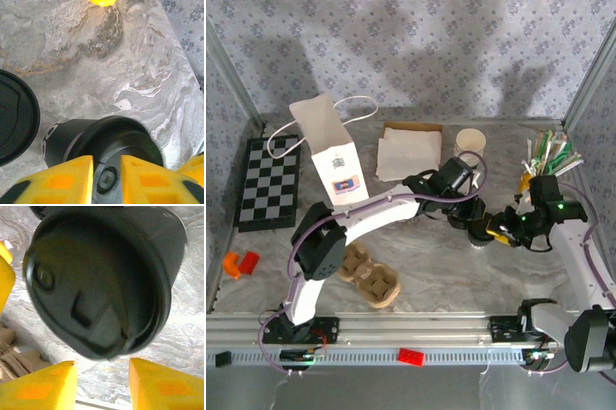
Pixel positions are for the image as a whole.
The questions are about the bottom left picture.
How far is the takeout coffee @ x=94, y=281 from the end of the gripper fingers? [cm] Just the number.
4.1
